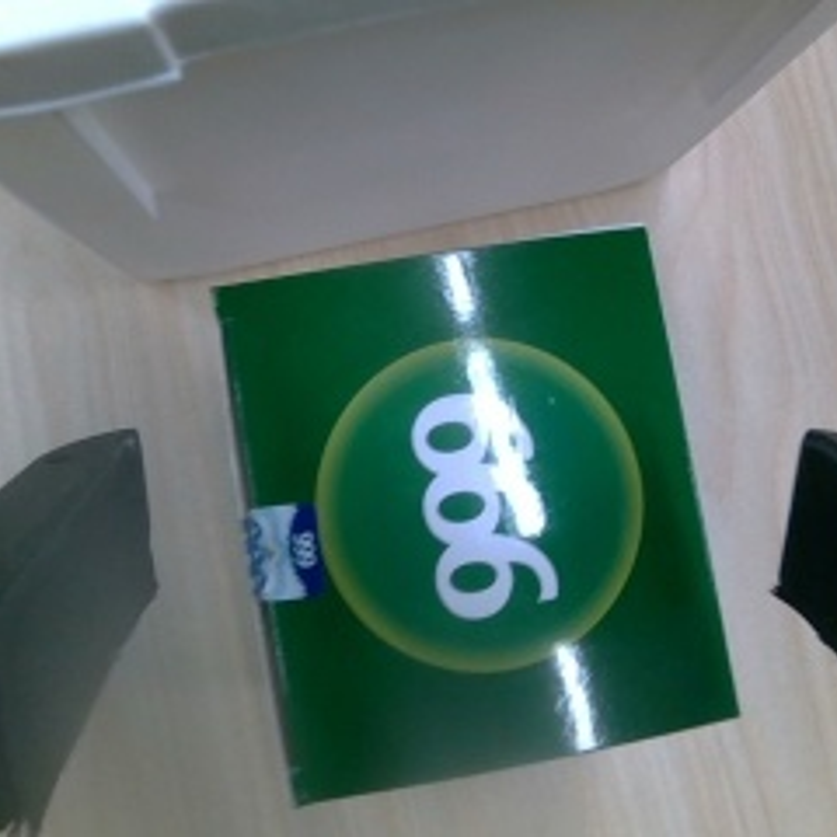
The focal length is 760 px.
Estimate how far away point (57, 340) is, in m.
0.200
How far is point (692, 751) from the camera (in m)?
0.195
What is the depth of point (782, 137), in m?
0.208
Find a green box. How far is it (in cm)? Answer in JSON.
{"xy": [479, 556], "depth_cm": 12.3}
